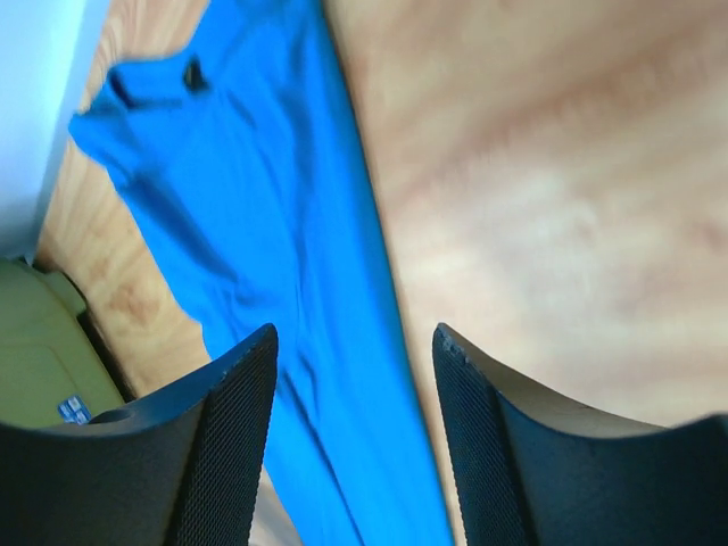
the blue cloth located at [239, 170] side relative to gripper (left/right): Left.
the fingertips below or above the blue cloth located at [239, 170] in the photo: Below.
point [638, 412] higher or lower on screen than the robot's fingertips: Lower.
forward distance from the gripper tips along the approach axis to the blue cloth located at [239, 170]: 13.6cm.
